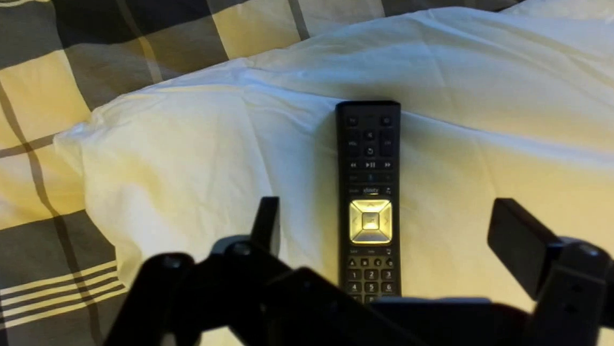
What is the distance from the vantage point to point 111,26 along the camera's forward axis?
1.254ft

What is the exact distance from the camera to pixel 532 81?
11.69 inches

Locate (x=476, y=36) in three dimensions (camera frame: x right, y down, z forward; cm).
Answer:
(13.4, -10.8, 31.0)

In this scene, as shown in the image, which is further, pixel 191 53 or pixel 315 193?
pixel 191 53

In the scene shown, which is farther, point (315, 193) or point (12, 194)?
point (12, 194)

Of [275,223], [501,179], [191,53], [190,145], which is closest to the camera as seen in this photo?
[275,223]

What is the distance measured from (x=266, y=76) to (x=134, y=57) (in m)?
0.148

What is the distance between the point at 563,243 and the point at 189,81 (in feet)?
0.980

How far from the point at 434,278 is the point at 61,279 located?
36.0 cm

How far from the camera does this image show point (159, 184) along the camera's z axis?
0.316m

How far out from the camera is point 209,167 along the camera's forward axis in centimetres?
31.4

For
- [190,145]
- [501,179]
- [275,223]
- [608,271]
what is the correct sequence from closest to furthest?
[608,271] → [275,223] → [501,179] → [190,145]

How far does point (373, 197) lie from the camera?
29.6 cm

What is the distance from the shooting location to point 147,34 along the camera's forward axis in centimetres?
38.1

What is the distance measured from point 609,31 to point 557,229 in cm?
15.9

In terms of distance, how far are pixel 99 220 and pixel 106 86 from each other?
13.9 cm

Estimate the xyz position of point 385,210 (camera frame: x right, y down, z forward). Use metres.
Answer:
(0.059, 0.028, 0.295)

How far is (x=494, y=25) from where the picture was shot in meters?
0.312

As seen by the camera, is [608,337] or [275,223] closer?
[275,223]

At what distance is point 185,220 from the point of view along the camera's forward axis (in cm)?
31.4

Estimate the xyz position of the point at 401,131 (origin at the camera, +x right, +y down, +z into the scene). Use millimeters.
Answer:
(73, -32, 302)

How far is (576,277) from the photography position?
0.095 m

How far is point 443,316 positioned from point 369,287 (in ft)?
0.703
